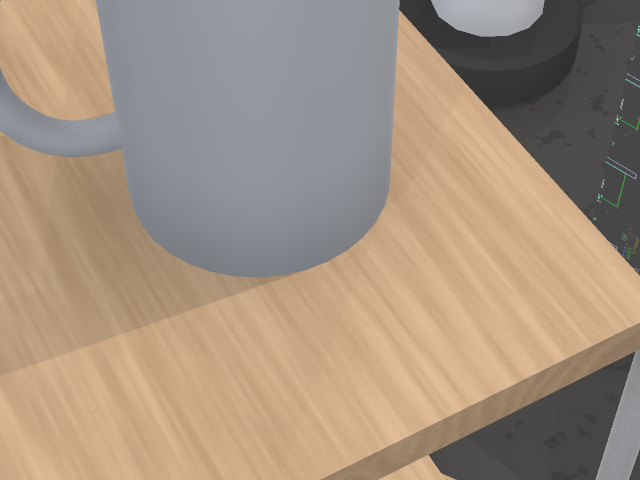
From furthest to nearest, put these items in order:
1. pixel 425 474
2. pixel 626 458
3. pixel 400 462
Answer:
pixel 425 474
pixel 626 458
pixel 400 462

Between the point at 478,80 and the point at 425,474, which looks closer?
the point at 425,474

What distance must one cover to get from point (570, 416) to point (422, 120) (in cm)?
25.2

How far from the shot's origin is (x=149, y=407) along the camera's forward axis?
332mm

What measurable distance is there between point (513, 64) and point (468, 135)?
326 millimetres

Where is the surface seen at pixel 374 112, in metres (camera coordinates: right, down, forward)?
(0.014, -0.032, 0.334)

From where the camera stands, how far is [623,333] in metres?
0.348

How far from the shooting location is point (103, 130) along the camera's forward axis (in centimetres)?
35.3

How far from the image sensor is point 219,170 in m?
0.326

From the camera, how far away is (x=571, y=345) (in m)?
0.343

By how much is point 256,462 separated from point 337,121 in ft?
0.281

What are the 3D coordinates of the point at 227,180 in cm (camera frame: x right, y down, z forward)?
(-2.3, -1.5, 32.9)

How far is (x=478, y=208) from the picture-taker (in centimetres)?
37.4

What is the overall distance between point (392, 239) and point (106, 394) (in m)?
0.090

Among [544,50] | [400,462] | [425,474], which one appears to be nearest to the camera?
[400,462]

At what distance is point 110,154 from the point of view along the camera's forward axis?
388 mm

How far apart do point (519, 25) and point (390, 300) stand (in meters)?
0.398

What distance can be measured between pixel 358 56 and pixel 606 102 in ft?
1.477

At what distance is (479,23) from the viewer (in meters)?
0.712

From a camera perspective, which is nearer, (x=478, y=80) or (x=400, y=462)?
(x=400, y=462)

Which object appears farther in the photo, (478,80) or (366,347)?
(478,80)

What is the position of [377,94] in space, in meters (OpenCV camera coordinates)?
(0.014, -0.036, 0.330)

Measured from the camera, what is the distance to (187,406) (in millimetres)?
332
